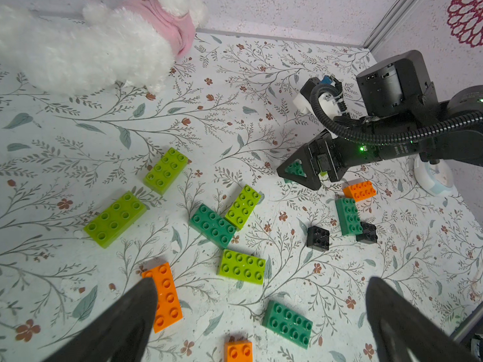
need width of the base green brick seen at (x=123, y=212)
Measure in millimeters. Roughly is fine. 35 mm
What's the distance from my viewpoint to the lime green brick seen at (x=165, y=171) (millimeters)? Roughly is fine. 324 mm
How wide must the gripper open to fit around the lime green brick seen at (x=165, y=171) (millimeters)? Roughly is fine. 33 mm
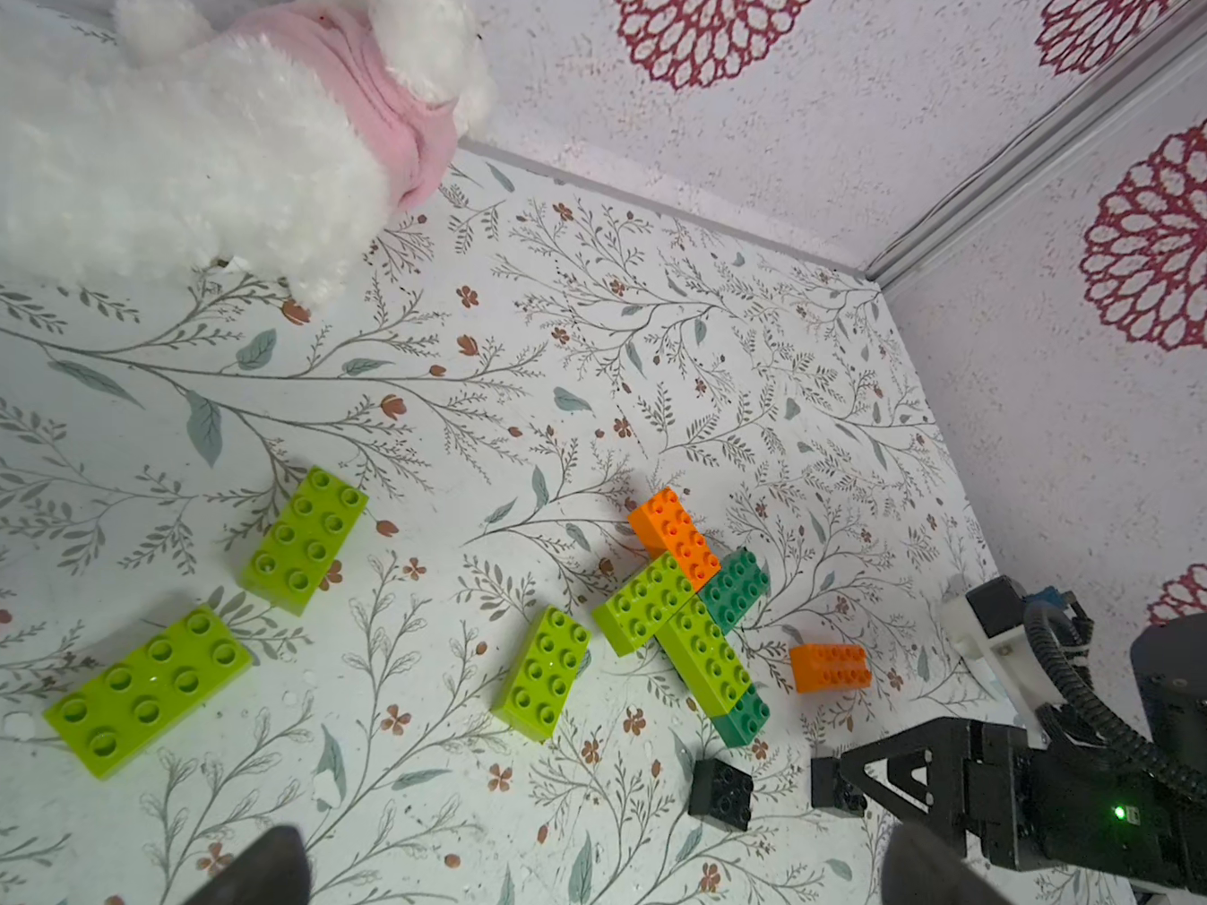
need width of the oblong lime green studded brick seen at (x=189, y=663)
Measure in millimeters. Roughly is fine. 31 mm
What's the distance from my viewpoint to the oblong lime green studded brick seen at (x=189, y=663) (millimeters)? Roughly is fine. 253 mm
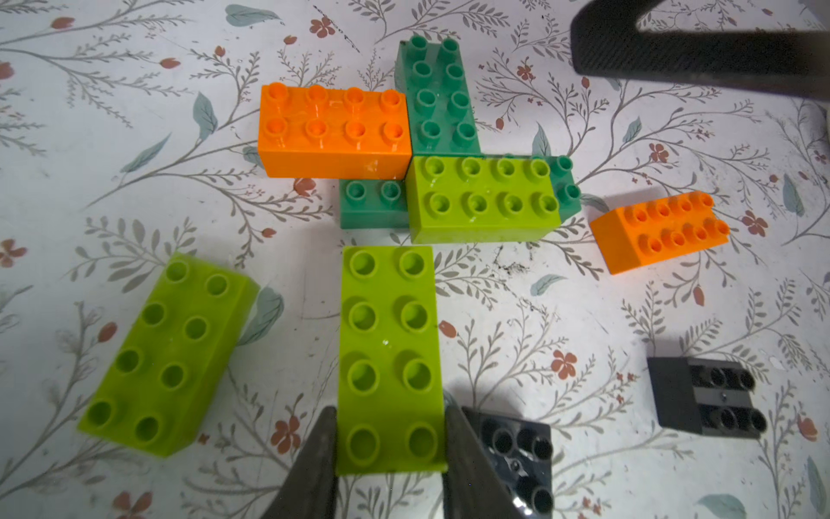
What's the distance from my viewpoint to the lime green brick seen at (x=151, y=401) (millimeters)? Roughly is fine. 101 mm
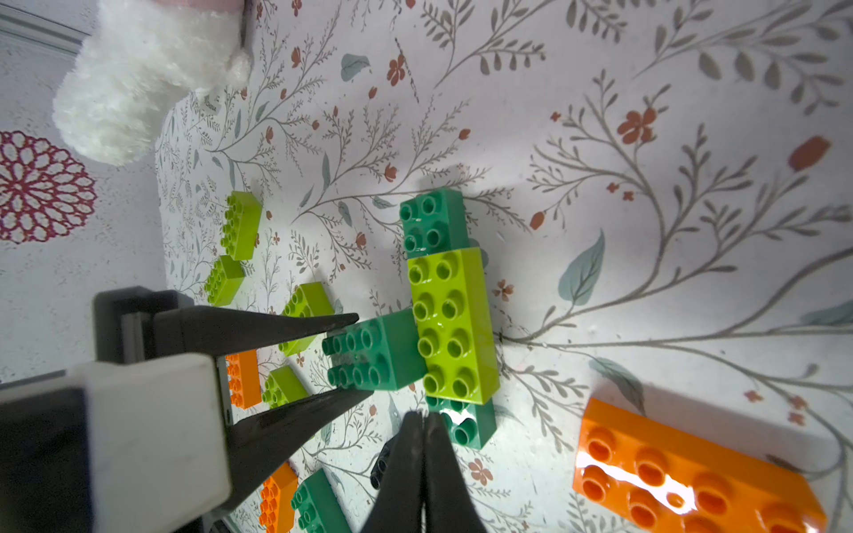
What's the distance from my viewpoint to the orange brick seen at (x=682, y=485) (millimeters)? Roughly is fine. 104 mm
